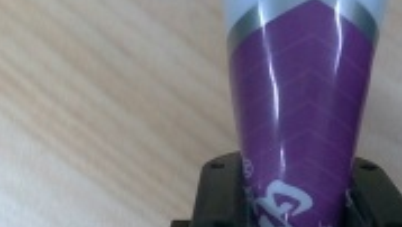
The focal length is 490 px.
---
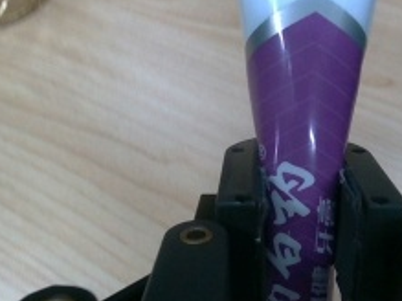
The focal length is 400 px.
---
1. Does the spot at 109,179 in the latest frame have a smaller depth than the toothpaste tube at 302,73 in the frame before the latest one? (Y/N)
N
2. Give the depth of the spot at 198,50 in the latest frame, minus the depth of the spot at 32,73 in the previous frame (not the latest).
0.058 meters
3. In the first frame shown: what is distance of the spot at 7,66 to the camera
0.167 meters
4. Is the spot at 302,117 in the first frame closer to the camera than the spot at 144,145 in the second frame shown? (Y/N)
Y
